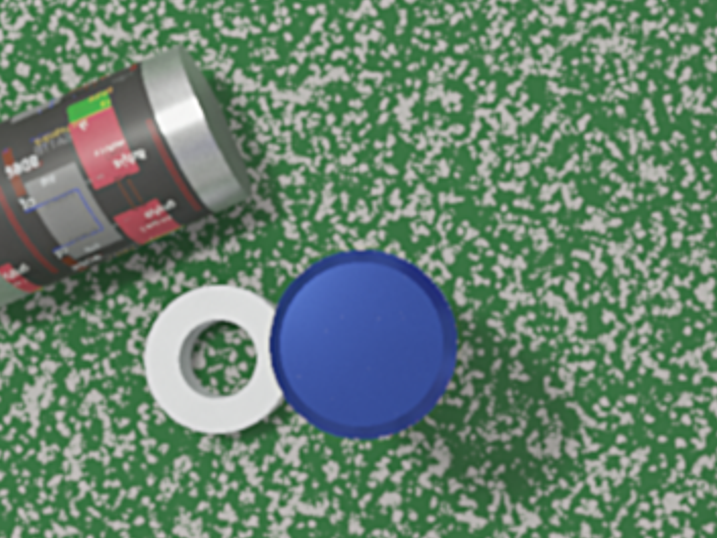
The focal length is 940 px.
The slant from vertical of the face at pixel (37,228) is 56 degrees.
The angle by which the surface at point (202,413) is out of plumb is 90 degrees.
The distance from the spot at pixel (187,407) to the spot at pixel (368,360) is 5.6 inches.
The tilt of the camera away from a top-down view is 6 degrees.
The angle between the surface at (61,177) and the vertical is 79 degrees.
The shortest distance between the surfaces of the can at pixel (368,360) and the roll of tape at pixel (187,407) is 0.4 inches.
